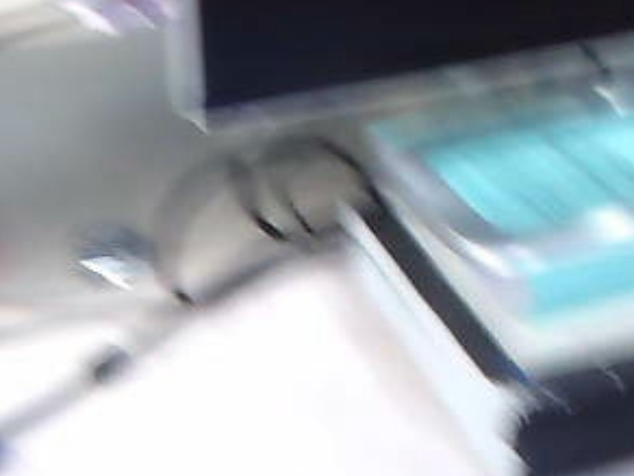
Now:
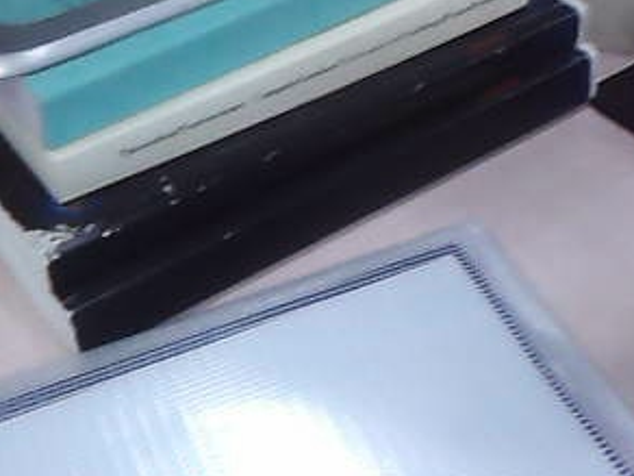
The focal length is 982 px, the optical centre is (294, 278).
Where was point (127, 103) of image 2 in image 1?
[592, 298]
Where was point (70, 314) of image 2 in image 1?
[521, 458]
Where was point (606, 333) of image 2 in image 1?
out of view
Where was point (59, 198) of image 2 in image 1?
[521, 366]
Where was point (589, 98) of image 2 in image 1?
out of view
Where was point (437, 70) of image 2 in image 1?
out of view
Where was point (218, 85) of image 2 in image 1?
out of view
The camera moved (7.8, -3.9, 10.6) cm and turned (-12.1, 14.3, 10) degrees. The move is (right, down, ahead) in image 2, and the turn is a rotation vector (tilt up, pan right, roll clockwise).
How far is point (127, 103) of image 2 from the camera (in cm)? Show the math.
Same point in image 1: (592, 298)
Lens distortion: small
With the camera's turn undone = (592, 298) rotated by (12.1, -14.3, -10) degrees = (323, 62)
Parallax in x = 323 - 127 = 196 px
Pixels from centre = 323 - 294 = 29 px
Depth = (focal length × move right - pixels from centre × move ahead) / parallax = (982 × 7.8 - 29 × 10.6) / 196 = (7659.6 - 307.4) / 196 = 7352.2 / 196 = 37.5 cm
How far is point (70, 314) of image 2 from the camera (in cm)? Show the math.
Same point in image 1: (521, 458)
Lens distortion: small
With the camera's turn undone = (521, 458) rotated by (12.1, -14.3, -10) degrees = (280, 227)
Parallax in x = 280 - 70 = 210 px
Pixels from centre = 280 - 294 = -14 px
Depth = (focal length × move right - pixels from centre × move ahead) / parallax = (982 × 7.8 - (-14) × 10.6) / 210 = (7659.6 - (-148.4)) / 210 = 7808 / 210 = 37.2 cm
